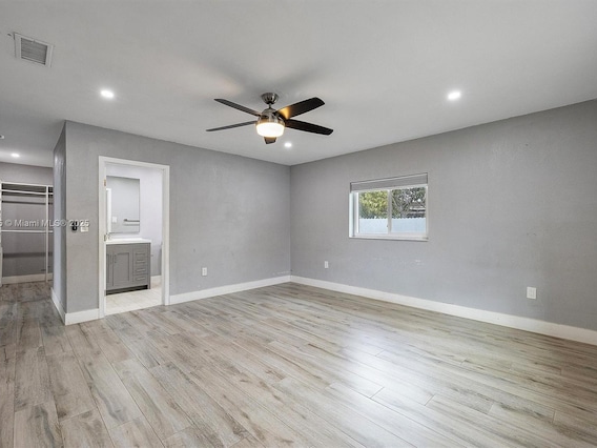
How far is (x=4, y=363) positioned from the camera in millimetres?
2512

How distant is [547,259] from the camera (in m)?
3.30

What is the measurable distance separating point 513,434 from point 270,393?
4.94 ft

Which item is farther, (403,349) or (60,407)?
(403,349)

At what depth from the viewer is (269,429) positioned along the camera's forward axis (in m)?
1.75

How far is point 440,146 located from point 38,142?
235 inches

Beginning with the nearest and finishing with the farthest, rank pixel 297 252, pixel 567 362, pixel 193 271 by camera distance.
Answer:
pixel 567 362 → pixel 193 271 → pixel 297 252

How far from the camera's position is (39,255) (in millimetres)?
6177

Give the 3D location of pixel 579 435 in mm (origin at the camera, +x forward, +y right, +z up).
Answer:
(1737, 1632, -1231)

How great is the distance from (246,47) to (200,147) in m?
2.94

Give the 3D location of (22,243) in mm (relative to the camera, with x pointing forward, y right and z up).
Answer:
(5980, -5818, -408)

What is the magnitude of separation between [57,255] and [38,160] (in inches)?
106

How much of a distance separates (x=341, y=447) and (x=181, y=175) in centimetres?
412

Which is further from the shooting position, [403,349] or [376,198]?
[376,198]

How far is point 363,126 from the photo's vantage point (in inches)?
149

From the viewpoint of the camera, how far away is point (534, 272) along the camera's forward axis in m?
3.36

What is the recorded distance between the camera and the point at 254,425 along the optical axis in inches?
70.3

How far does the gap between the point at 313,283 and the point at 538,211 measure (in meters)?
3.63

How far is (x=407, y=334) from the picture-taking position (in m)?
3.25

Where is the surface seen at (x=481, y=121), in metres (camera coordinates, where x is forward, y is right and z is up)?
(3.62, 2.24, 1.26)

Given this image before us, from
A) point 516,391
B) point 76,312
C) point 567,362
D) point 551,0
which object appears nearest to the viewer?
point 551,0

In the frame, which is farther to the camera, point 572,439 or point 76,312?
point 76,312

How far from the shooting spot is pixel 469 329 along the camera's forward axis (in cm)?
342
